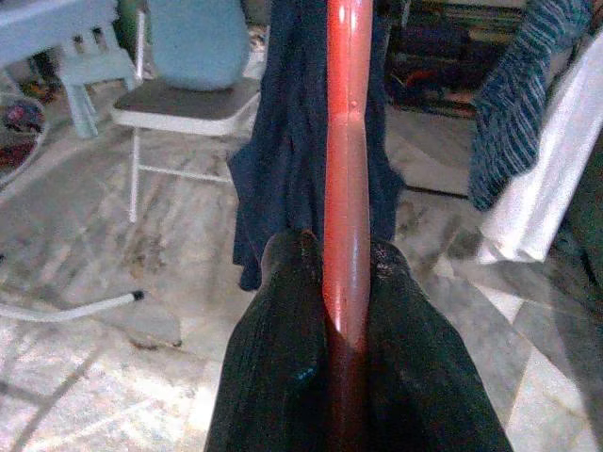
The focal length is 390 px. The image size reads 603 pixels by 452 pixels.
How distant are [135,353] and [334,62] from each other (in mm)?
1011

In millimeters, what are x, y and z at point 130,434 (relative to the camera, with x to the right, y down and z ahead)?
(-367, 443, 805)

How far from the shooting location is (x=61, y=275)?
1111 millimetres

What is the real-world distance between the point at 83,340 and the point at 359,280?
1088 millimetres

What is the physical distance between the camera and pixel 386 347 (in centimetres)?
6.0

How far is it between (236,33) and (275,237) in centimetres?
113.6

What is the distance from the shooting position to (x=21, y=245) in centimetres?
120.0

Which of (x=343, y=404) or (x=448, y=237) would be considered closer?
(x=343, y=404)

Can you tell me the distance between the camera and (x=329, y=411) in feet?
0.202

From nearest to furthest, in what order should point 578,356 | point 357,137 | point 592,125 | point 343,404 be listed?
point 343,404 < point 357,137 < point 592,125 < point 578,356

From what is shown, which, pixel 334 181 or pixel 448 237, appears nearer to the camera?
pixel 334 181

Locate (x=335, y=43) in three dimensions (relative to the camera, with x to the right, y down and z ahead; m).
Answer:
(0.007, -0.040, 0.083)

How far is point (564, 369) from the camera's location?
926 millimetres

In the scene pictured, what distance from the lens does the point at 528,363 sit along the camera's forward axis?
0.953 metres

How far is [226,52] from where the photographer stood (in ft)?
3.532

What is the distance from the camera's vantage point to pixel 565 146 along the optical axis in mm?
776

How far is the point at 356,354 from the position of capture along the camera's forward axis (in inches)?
2.58

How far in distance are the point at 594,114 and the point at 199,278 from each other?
1022mm

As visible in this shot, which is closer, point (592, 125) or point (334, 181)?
point (334, 181)

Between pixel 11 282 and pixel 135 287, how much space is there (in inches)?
14.37

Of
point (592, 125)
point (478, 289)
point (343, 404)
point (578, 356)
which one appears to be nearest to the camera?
point (343, 404)

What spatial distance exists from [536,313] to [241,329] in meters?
1.222

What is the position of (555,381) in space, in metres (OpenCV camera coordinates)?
(0.610, 0.374, 0.908)
